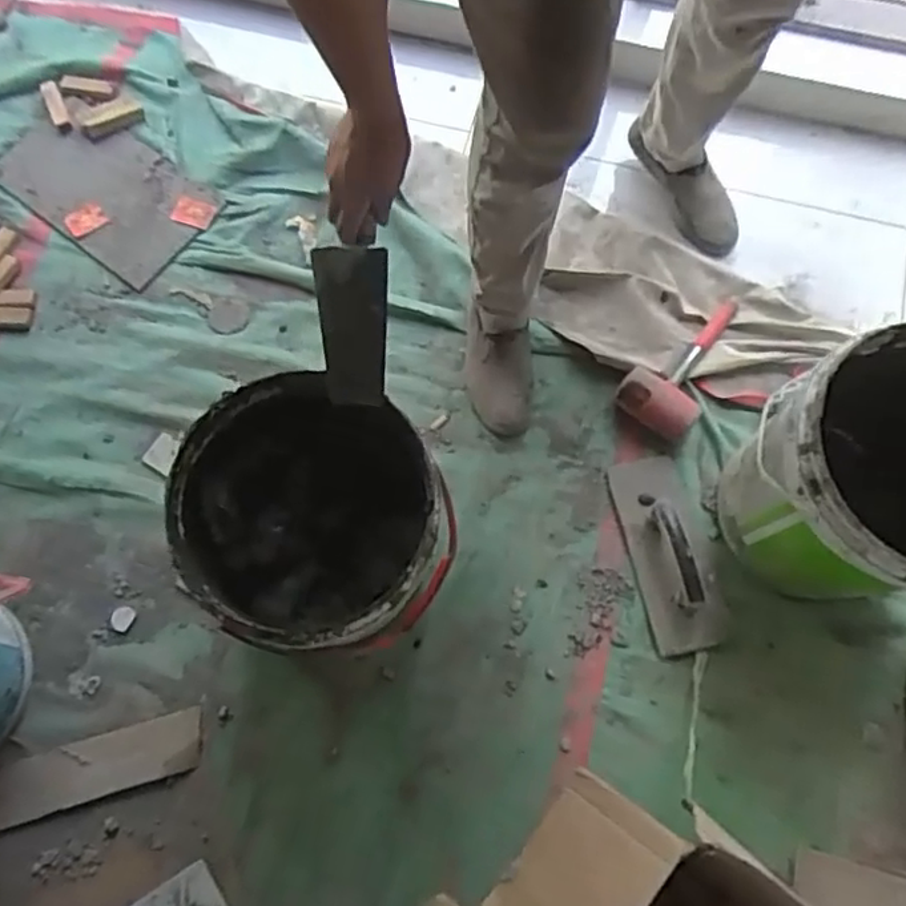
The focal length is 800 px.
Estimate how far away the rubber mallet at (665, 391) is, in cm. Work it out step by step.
Edges: (734, 300), (642, 427)
Actual span ~ 25.6 cm
Apparent span = sqrt((734 - 642)**2 + (427 - 300)**2) = 157 px
Distance = focal length * actual span / apparent span = 800 * 25.6 / 157 = 130.4 cm
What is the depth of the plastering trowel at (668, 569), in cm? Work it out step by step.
Edges: (641, 457), (699, 651)
Actual span ~ 30.2 cm
Apparent span = sqrt((699 - 641)**2 + (651 - 457)**2) = 202 px
Distance = focal length * actual span / apparent span = 800 * 30.2 / 202 = 119.6 cm
